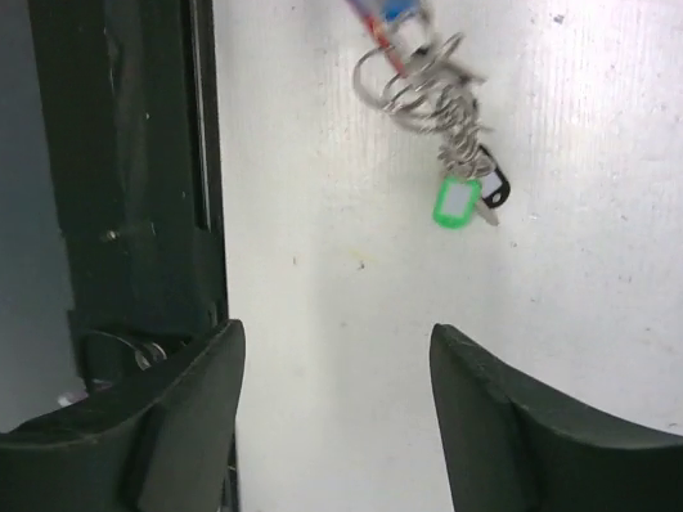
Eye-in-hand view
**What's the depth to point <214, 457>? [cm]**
approximately 11.3 centimeters

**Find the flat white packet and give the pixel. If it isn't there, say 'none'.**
none

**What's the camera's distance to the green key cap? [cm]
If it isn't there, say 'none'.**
approximately 31.9 centimeters

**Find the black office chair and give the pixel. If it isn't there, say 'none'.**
none

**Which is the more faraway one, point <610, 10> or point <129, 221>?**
point <129, 221>

